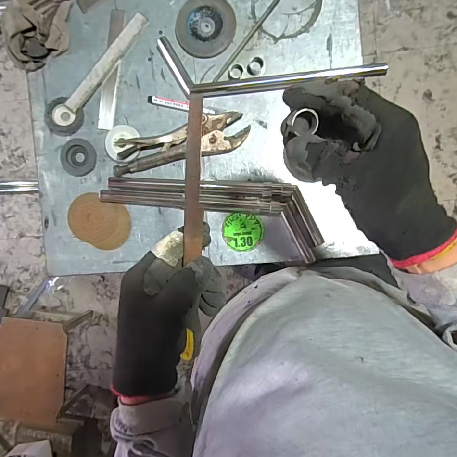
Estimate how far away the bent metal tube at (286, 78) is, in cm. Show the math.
Edge pixels: (157, 47), (386, 74)
Actual span across the line of sight ≈ 35.9 cm
Span in pixels = sqrt((386 - 157)^2 + (74 - 47)^2) = 231 px
Focal length ≈ 340 px
Depth = focal length * actual span / span in pixels = 340 * 35.9 / 231 = 52.8 cm
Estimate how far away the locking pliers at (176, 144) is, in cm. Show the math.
Edge pixels: (118, 154), (250, 126)
Actual span across the line of sight ≈ 21.6 cm
Span in pixels = sqrt((250 - 118)^2 + (154 - 126)^2) = 135 px
Depth = focal length * actual span / span in pixels = 340 * 21.6 / 135 = 54.4 cm
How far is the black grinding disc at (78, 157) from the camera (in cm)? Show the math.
Edge pixels: (78, 138), (78, 177)
Actual span across the line of sight ≈ 6.5 cm
Span in pixels = 177 - 138 = 39 px
Depth = focal length * actual span / span in pixels = 340 * 6.5 / 39 = 56.7 cm
